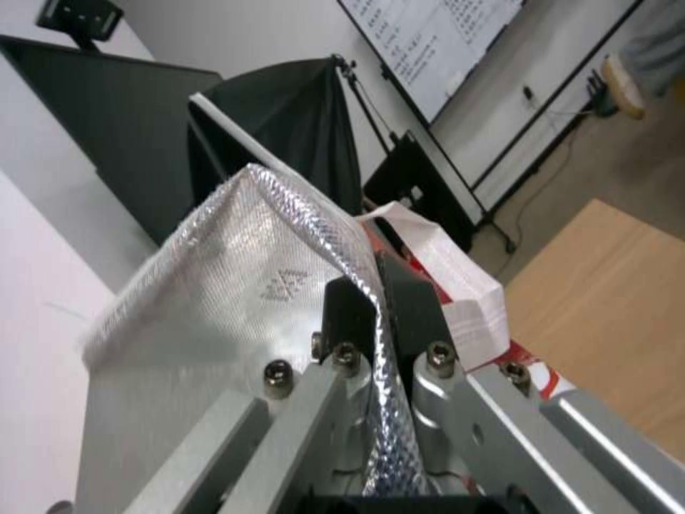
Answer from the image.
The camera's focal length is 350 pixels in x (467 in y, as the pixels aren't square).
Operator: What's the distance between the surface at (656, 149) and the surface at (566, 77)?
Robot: 3.0 feet
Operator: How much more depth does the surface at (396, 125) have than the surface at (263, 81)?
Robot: 4.4 feet
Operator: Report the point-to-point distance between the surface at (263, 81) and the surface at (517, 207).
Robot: 6.8 feet
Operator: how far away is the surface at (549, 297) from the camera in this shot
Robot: 1.9 feet
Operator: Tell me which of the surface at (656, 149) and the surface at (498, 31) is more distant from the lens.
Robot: The surface at (498, 31)
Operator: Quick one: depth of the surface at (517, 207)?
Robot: 8.4 feet
